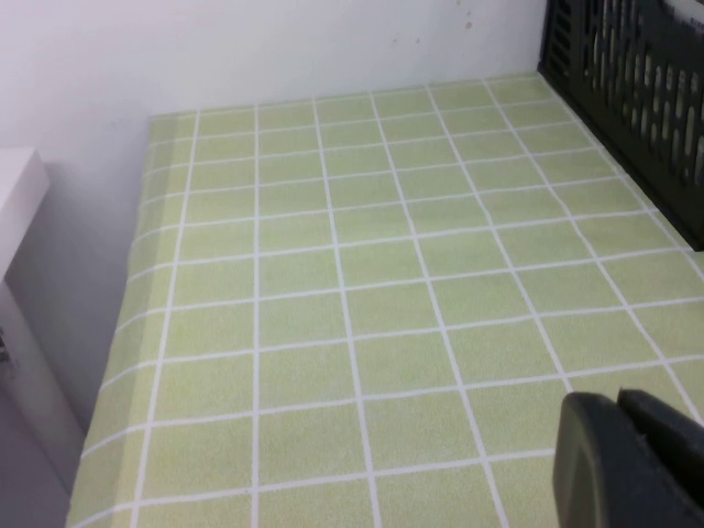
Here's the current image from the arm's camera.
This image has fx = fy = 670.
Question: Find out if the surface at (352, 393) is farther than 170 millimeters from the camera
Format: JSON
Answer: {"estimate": true}

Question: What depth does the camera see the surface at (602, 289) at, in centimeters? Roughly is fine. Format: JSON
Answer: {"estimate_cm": 37}

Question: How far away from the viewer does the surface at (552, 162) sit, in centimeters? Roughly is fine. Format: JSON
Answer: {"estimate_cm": 47}

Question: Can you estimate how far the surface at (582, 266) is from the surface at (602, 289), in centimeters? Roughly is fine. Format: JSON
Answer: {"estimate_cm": 2}

